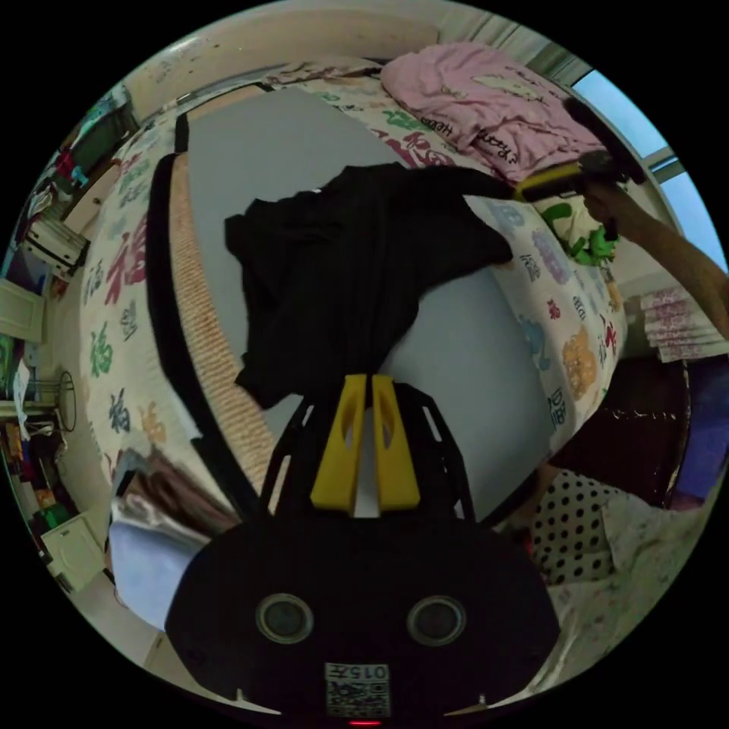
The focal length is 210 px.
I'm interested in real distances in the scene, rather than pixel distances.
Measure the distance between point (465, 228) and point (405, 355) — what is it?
0.292 metres

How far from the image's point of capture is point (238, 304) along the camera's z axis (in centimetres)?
28.6

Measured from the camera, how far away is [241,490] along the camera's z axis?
0.274m

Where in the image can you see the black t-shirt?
[342, 274]

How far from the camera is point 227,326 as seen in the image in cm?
28.2

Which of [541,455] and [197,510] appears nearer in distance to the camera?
[197,510]

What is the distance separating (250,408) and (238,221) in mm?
342

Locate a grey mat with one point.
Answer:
(288, 151)

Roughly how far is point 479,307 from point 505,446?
0.271 metres

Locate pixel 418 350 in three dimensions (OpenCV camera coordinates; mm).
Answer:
(79, -35, 328)

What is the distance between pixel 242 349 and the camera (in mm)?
285

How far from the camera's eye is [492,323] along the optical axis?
14.29 inches

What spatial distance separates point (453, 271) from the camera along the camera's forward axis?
0.343 meters

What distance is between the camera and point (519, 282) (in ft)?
1.294

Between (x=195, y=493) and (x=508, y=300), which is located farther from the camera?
(x=508, y=300)

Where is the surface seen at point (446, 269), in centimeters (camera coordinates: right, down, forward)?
(14.3, -18.9, 34.6)

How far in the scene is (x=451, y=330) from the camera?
34.1 centimetres

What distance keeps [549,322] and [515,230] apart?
10.42 inches
